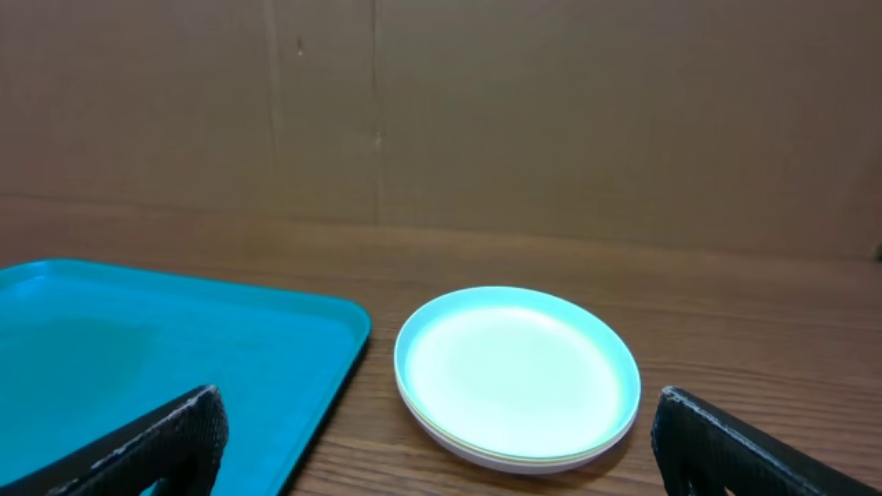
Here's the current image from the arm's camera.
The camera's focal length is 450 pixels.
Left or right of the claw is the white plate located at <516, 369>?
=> Right
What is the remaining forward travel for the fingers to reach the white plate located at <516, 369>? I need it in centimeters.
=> 21.6 centimeters
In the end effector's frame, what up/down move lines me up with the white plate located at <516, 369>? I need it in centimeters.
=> Down 16.9 centimeters
